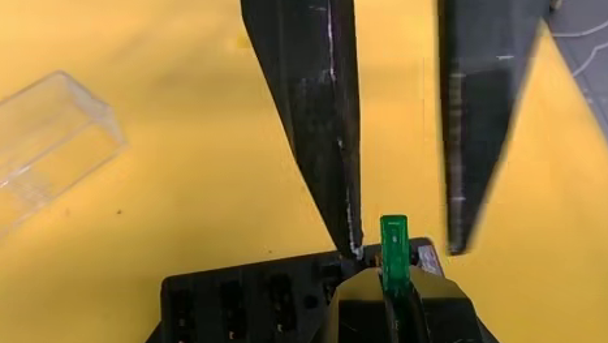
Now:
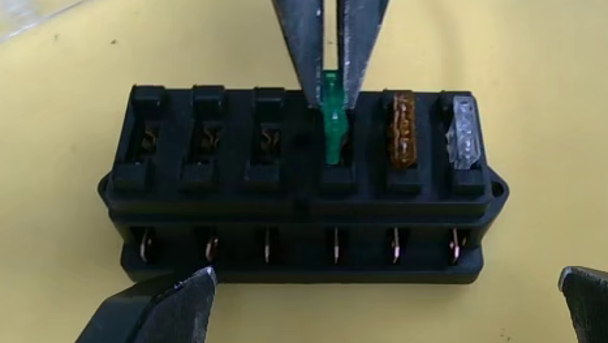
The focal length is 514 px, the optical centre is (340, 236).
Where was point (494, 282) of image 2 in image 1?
out of view
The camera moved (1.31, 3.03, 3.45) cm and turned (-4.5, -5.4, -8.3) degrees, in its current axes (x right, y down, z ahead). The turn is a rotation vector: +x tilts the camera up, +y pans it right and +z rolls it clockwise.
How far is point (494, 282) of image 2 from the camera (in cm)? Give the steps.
In image 1: out of view, so can't triangulate
Depth ≈ 14.1 cm
